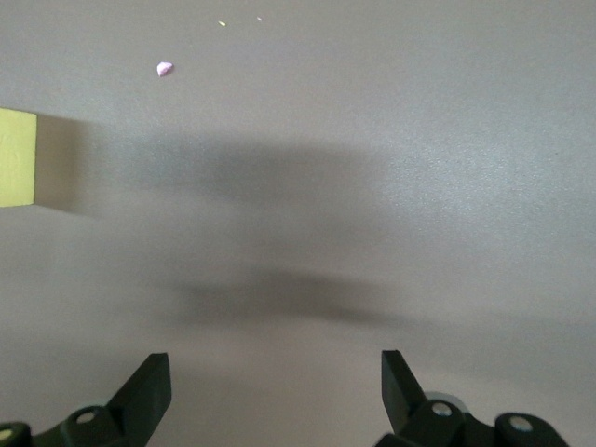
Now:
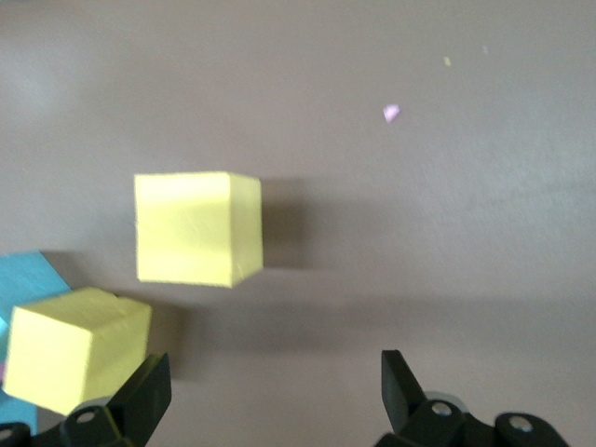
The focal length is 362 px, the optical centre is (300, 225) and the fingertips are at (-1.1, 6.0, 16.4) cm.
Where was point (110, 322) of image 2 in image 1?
out of view
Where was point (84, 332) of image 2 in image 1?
out of view
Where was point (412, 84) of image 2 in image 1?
[186, 41]
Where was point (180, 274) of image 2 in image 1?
out of view
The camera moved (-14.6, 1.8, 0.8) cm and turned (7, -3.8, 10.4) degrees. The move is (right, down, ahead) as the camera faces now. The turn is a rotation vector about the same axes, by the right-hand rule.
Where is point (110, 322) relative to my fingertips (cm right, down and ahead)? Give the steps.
Match in image 1: out of view, so can't triangulate
Depth: about 24.5 cm
Right of the camera: about -13.0 cm
Down from the camera: about 6.7 cm
Offset = (right, down, depth) - fingertips = (-13.0, 6.7, 24.5) - (-1.1, 6.0, 16.4) = (-11.9, 0.7, 8.1) cm
If I closed now, would that point be between the fingertips? no
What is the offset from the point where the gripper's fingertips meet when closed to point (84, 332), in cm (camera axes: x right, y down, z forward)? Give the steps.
Match in image 1: out of view, so can't triangulate
Depth: about 22.6 cm
Right of the camera: about -13.7 cm
Down from the camera: about 6.8 cm
Offset = (right, down, depth) - fingertips = (-13.7, 6.8, 22.6) - (-1.1, 6.0, 16.4) = (-12.6, 0.8, 6.2) cm
If I closed now, would that point be between the fingertips? no
